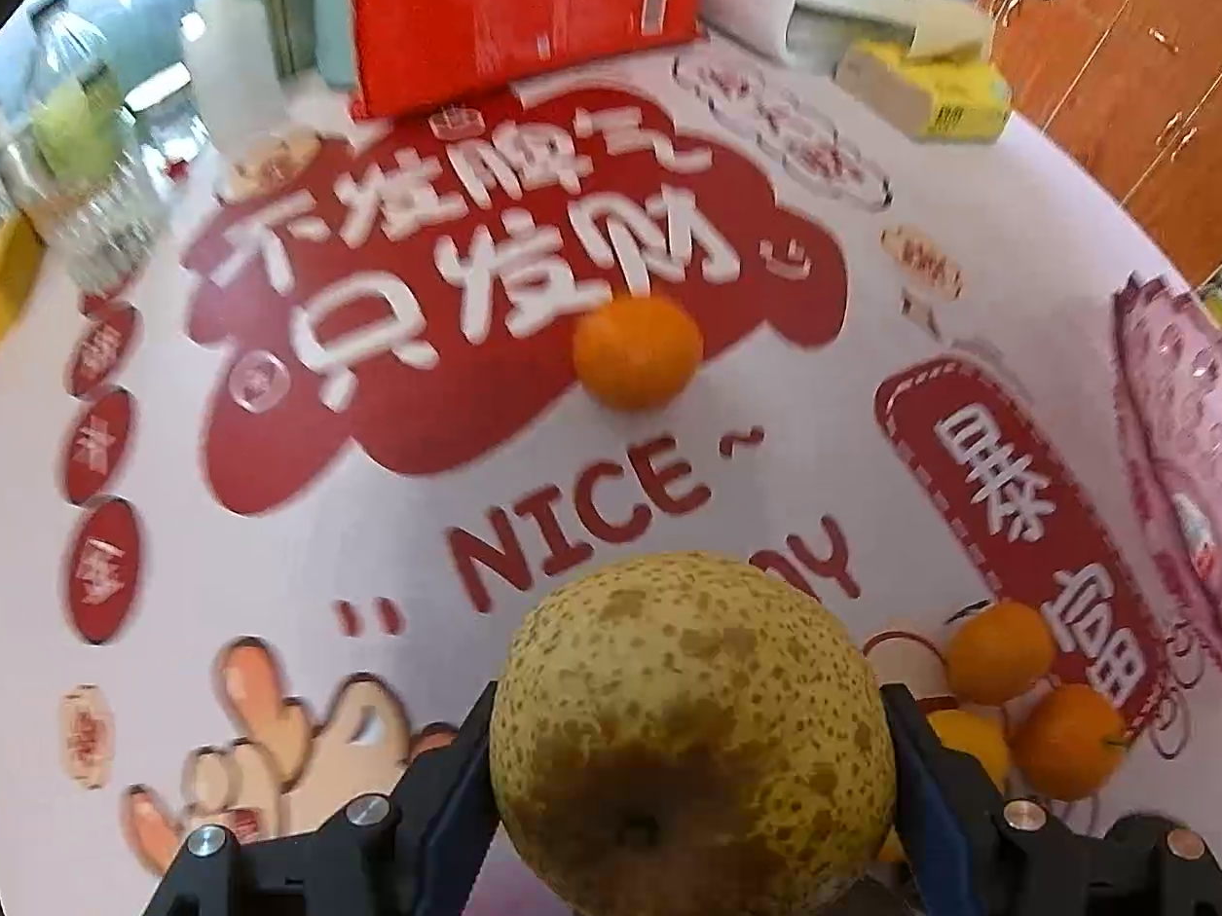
To grasp the orange at <635, 348>, the gripper must open about 1.8 inches.
The yellow tissue box at <927, 97> is at a depth of 13.3 inches.
The actual distance between the orange at <635, 348> and the yellow tissue box at <927, 97> is close to 14.4 inches.
Checking the speckled yellow pear against the orange at <635, 348>, the farther from the camera turns out to be the orange.
